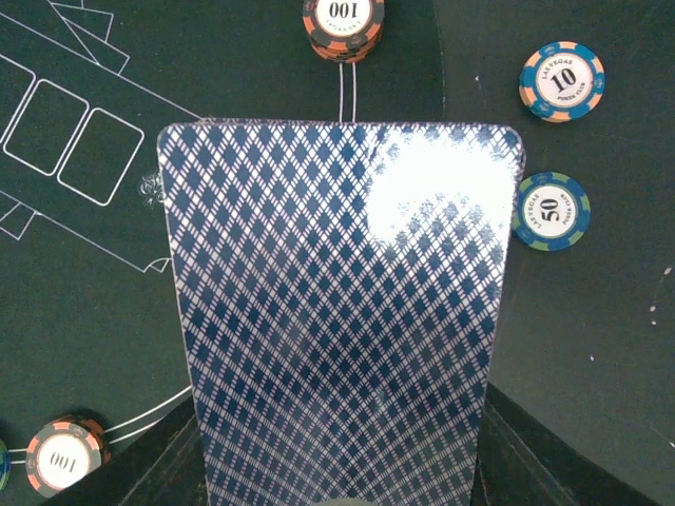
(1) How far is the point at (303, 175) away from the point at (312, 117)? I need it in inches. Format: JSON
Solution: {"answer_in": 6.3}
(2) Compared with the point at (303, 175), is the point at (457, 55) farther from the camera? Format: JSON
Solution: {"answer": true}
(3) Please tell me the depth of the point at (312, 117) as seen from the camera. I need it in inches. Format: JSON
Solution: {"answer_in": 8.5}
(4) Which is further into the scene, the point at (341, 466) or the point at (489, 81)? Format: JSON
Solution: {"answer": "point at (489, 81)"}
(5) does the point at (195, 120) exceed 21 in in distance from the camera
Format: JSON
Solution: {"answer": false}
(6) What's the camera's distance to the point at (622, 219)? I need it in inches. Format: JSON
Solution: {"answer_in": 8.1}
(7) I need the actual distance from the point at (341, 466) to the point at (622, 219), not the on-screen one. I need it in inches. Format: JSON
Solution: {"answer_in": 7.9}
